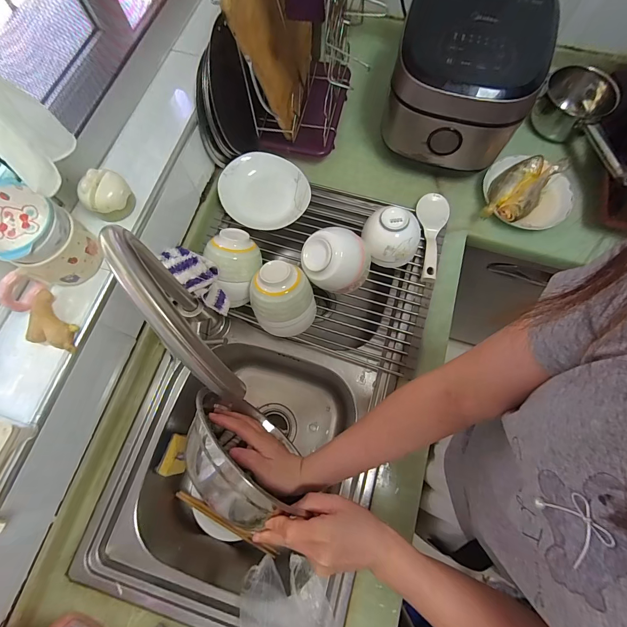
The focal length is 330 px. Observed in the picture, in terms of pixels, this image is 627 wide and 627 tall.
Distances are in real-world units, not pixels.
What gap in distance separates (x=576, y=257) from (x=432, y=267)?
0.30m

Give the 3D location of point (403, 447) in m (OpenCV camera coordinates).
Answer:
(0.106, 0.157, 0.385)

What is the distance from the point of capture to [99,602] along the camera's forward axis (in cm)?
50.1

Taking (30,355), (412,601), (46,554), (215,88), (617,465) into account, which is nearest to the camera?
(617,465)

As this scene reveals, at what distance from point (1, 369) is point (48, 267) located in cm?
15.8

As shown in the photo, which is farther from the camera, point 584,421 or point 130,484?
point 130,484

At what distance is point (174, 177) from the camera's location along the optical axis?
599mm

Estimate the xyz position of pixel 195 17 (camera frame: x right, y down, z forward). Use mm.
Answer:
(-257, -644, 711)

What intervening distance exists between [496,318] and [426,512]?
98.1 centimetres

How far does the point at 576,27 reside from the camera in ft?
3.00

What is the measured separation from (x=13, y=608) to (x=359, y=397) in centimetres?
59.2

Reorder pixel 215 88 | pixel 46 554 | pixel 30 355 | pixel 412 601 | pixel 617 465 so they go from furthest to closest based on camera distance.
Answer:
pixel 215 88, pixel 46 554, pixel 30 355, pixel 412 601, pixel 617 465

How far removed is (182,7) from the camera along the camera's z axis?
69.1cm

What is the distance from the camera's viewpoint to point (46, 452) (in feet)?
1.64

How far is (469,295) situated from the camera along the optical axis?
1.23m

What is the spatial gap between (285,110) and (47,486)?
29.79 inches

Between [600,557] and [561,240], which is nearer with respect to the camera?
[600,557]

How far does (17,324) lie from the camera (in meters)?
0.47

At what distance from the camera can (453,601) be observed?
1.019ft

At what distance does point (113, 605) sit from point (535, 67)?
106.2 centimetres

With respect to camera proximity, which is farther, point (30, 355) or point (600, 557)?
point (30, 355)

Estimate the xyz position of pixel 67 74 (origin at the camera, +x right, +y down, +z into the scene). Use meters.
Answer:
(-0.438, -0.426, 0.583)

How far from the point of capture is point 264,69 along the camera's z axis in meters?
0.56
